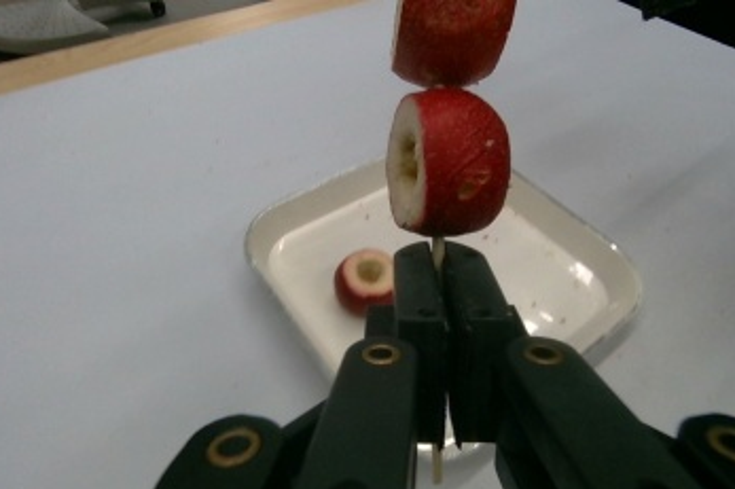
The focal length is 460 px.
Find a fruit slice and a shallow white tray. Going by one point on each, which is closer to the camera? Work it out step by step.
Fruit slice: pixel (447, 145), depth ≈ 6.9 cm
Shallow white tray: pixel (566, 276), depth ≈ 23.3 cm
Depths: 6.9 < 23.3
Closer to the camera: fruit slice
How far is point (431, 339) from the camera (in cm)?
7.7
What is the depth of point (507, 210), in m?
0.26
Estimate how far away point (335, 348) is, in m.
0.20
